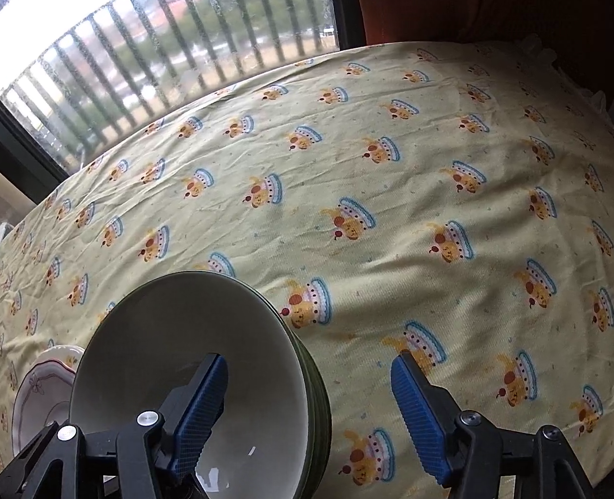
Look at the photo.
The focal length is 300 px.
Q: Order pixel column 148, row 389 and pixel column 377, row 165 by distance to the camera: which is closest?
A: pixel column 148, row 389
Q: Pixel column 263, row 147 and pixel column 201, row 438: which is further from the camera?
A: pixel column 263, row 147
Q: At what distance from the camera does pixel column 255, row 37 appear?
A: 157.2 cm
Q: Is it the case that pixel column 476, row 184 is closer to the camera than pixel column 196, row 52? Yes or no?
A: yes
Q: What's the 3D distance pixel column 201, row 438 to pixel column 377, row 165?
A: 25.1 cm
